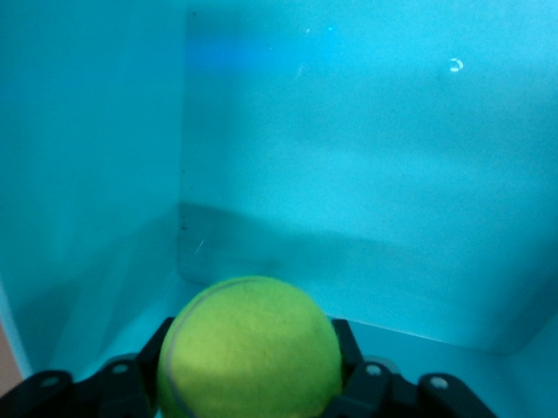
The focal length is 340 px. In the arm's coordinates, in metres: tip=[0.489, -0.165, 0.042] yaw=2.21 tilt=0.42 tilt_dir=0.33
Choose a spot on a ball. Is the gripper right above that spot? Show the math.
Ball: pixel (250, 350)
Where the gripper would land: (272, 270)
Gap right in the picture ≈ 0.005 m (measured in the arm's xy plane; from this camera angle, the point appears left of the landing spot)
Gap up in the picture ≈ 0.031 m (measured in the arm's xy plane; from this camera angle, the point appears below the landing spot)
Picture right, in the arm's axes = (cos(yaw), sin(yaw)) = (cos(2.21), sin(2.21)) = (-0.597, 0.803)
Picture up, in the arm's axes = (-sin(yaw), cos(yaw)) = (-0.803, -0.597)
Move = gap right · picture right + gap up · picture up = 0.005 · (-0.597, 0.803) + 0.031 · (-0.803, -0.597) = (-0.028, -0.014) m
Goal = tip + move = (0.489, -0.165) + (-0.028, -0.014) = (0.461, -0.179) m
Length of the move = √((-0.028)² + (-0.014)²) = 0.031 m
Lined up (within 0.02 m)? 0.031 ≥ 0.02, so no
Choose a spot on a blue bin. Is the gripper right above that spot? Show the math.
Blue bin: pixel (357, 150)
Where the gripper would land: (272, 270)
Gap right in the picture ≈ 0.043 m
Gap up in the picture ≈ 0.079 m
Picture right, in the arm's axes = (cos(yaw), sin(yaw)) = (cos(2.21), sin(2.21)) = (-0.597, 0.803)
Picture up, in the arm's axes = (-sin(yaw), cos(yaw)) = (-0.803, -0.597)
Move = gap right · picture right + gap up · picture up = 0.043 · (-0.597, 0.803) + 0.079 · (-0.803, -0.597) = (-0.089, -0.013) m
Goal = tip + move = (0.489, -0.165) + (-0.089, -0.013) = (0.400, -0.178) m
Length of the move = √((-0.089)² + (-0.013)²) = 0.090 m
Lined up (within 0.02 m)? 0.090 ≥ 0.02, so no
